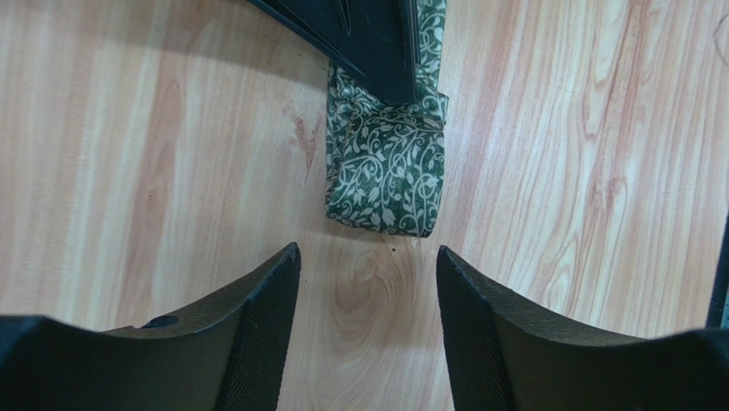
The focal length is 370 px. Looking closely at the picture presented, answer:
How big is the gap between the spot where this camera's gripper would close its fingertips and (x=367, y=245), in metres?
0.018

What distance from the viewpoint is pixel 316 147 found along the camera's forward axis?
16.5 cm

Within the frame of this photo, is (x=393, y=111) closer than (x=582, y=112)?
Yes

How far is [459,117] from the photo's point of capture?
6.60 inches

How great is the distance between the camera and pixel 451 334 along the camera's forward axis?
0.393 ft

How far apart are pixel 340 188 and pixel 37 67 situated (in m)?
0.149

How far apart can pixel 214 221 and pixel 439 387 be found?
127 millimetres

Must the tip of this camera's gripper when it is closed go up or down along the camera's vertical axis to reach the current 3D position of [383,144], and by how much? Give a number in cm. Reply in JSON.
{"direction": "up", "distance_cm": 4.1}

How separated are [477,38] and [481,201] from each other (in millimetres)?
75

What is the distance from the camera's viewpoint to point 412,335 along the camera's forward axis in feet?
0.554

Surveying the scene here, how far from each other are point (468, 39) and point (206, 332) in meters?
0.160

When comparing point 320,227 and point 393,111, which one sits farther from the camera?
point 320,227

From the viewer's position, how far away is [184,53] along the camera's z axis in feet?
0.532

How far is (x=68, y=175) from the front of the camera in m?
0.161

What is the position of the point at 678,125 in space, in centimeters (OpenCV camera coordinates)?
(14.5, -3.9, 17.2)

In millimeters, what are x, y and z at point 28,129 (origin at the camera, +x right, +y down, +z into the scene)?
(-149, -35, 159)

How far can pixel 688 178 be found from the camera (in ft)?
0.568

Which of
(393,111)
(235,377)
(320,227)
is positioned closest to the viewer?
(235,377)

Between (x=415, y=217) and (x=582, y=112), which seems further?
(x=582, y=112)

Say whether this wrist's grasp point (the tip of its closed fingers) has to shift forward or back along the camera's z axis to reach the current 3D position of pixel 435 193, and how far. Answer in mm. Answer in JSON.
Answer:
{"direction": "back", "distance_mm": 23}

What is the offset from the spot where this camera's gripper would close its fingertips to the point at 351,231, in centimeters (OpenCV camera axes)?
(-0.8, -0.8, 1.7)

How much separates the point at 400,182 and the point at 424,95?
46 mm

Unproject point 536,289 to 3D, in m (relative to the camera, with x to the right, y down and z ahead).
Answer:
(0.077, 0.038, 0.171)

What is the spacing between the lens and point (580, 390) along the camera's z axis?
0.173 ft

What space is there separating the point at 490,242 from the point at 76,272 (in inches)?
7.32

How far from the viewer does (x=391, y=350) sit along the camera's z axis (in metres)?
0.169

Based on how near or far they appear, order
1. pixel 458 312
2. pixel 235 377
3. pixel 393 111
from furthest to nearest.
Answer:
pixel 393 111 > pixel 458 312 > pixel 235 377
